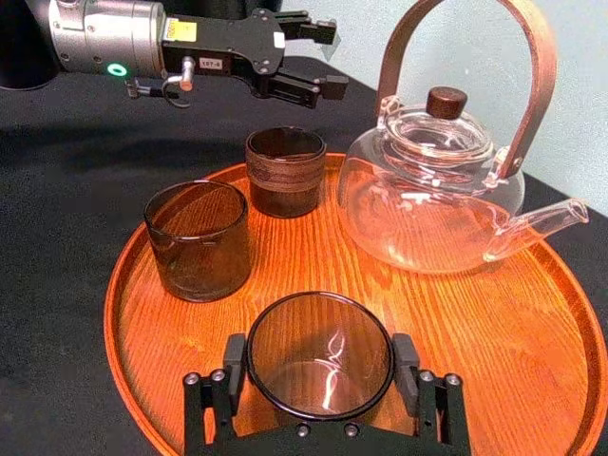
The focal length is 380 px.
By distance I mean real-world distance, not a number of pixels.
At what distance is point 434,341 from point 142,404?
6.98 inches

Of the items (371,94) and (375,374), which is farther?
(371,94)

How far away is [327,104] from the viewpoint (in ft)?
1.916

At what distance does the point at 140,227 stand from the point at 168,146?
7.06 inches

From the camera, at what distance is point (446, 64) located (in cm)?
50.8

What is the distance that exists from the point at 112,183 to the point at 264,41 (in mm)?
208

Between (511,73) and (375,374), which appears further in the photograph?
(511,73)

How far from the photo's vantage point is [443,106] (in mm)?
257

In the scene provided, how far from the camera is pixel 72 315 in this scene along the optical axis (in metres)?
0.249

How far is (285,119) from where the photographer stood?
52.8 centimetres

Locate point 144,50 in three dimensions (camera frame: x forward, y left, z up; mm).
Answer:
(289, 126, 143)

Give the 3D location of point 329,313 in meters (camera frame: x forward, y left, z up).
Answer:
(0.189, -0.012, -0.040)

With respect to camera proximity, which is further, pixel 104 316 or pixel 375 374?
pixel 104 316

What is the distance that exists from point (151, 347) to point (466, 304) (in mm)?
214

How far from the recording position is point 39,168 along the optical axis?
399 mm

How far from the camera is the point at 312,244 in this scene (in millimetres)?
313

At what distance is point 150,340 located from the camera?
23.0 cm

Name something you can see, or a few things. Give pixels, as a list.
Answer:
- glass (320, 356)
